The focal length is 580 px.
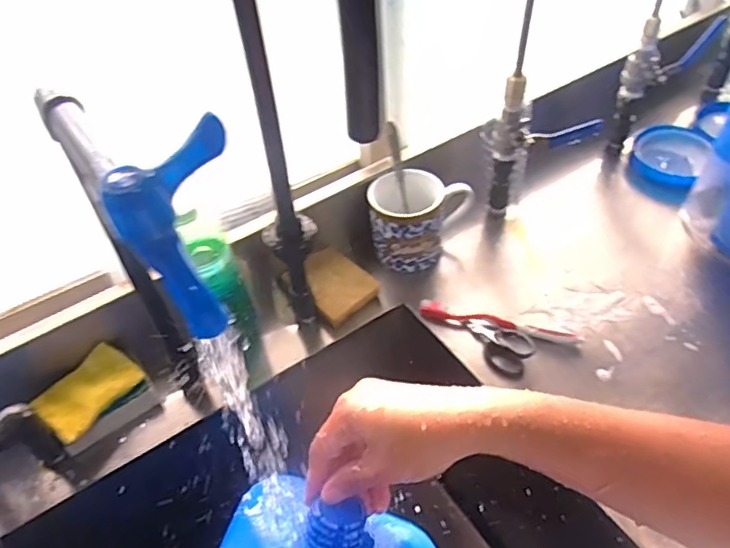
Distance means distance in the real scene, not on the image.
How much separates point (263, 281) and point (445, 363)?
10.90 inches

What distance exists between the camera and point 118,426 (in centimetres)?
63.0

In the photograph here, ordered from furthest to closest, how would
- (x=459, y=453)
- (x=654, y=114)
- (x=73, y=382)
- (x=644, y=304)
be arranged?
(x=654, y=114) > (x=644, y=304) > (x=73, y=382) > (x=459, y=453)

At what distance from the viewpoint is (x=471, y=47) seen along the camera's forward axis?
78.9cm

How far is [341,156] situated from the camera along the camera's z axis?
874 millimetres

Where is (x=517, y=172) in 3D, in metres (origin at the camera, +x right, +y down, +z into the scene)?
(0.210, -0.140, 0.796)

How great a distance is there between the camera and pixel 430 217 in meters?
0.697

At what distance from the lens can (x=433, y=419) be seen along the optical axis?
0.352 m

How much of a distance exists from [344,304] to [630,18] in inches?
21.25

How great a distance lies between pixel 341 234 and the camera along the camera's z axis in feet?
2.574

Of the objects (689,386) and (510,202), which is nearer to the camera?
(689,386)

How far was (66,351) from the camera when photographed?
2.397ft

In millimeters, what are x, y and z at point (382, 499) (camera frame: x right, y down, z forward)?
(13, 158, 408)

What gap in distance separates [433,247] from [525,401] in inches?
15.14

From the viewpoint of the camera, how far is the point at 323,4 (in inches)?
29.24

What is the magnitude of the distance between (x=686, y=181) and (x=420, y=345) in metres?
0.444

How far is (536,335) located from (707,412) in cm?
19.0

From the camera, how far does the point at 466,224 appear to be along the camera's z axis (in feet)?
2.855

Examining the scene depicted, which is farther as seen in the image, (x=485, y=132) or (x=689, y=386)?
(x=485, y=132)

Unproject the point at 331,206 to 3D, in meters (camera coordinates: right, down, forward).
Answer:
(-0.045, -0.090, 0.778)

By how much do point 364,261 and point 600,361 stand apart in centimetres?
32.1

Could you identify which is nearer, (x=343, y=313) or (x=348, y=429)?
(x=348, y=429)

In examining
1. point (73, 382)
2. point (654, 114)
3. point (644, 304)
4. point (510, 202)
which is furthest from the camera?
point (654, 114)
